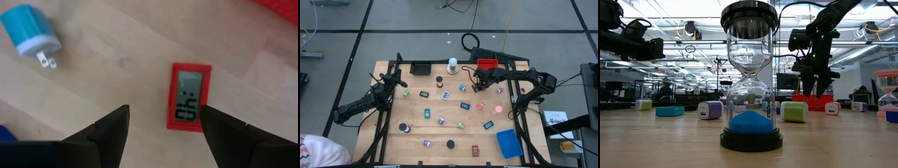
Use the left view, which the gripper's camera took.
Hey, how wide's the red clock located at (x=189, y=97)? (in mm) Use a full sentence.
The width of the red clock located at (x=189, y=97) is 36 millimeters.

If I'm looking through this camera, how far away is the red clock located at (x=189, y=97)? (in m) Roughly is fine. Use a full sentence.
The red clock located at (x=189, y=97) is at a depth of 0.14 meters.

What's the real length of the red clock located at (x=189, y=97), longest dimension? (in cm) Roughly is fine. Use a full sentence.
The longest side of the red clock located at (x=189, y=97) is approximately 6 centimeters.

